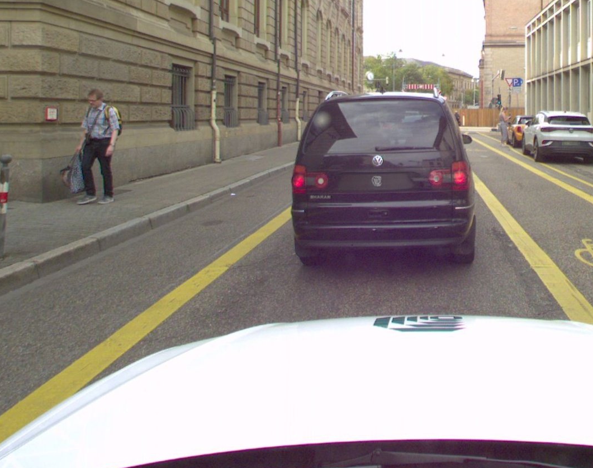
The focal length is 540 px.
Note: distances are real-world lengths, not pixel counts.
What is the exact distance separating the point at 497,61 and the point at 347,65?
23.9 metres

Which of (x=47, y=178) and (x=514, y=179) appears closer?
(x=47, y=178)

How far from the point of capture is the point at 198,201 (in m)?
9.96

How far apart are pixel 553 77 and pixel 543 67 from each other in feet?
7.17

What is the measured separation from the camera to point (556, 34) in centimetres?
3029

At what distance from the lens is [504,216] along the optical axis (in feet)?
24.5

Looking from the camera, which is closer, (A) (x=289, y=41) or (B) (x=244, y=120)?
(B) (x=244, y=120)

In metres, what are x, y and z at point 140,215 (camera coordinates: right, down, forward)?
(-2.13, -0.33, 8.50)

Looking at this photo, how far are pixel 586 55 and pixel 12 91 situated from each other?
2606 cm

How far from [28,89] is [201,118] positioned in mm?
6272

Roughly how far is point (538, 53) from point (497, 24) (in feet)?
80.4

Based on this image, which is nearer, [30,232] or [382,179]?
[382,179]

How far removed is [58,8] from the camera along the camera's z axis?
29.5 ft

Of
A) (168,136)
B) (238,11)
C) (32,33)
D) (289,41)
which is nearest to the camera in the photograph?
(32,33)

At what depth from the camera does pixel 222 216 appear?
29.5 ft

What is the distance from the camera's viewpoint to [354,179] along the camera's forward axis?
4866mm

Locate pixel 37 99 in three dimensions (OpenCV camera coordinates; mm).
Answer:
(-3865, -2097, 9073)

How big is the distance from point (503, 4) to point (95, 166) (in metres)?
59.7

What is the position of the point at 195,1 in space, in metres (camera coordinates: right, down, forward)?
(-2.69, -6.13, 14.48)

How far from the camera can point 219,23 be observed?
1587 centimetres

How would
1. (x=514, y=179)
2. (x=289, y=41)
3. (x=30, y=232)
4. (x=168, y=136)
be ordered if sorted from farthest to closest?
(x=289, y=41) → (x=168, y=136) → (x=514, y=179) → (x=30, y=232)

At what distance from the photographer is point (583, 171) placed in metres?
13.1

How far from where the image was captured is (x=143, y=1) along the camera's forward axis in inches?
463
